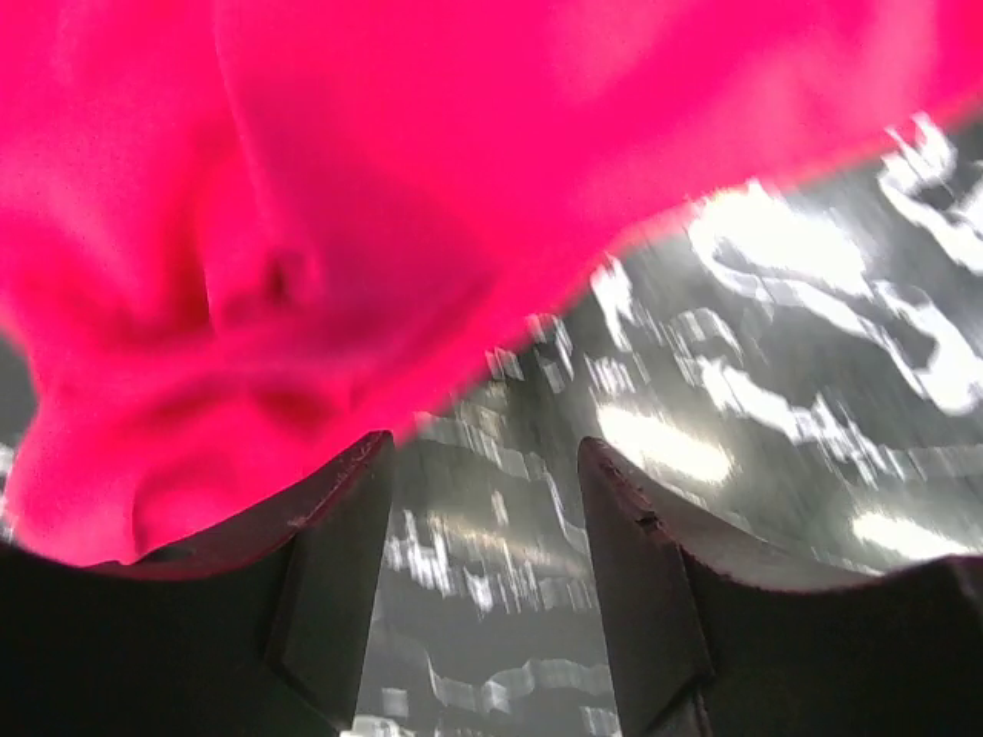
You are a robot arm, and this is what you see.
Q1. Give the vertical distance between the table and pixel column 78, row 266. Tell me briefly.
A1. Measured up from the table, pixel column 78, row 266 is at 2.4 cm.

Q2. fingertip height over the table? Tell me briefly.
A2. The fingertips are 4.6 cm off the table.

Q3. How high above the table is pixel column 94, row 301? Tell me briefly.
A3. Relative to the table, the height of pixel column 94, row 301 is 2.4 cm.

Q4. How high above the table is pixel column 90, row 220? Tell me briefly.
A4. Pixel column 90, row 220 is 2.5 cm above the table.

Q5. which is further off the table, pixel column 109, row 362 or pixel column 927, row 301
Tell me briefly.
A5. The one that's higher is pixel column 109, row 362.

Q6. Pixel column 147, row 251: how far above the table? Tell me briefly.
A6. Pixel column 147, row 251 is 2.5 cm above the table.

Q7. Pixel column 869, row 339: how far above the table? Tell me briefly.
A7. Measured up from the table, pixel column 869, row 339 is at 0.0 cm.

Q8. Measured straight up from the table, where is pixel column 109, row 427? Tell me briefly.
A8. Measured up from the table, pixel column 109, row 427 is at 2.7 cm.

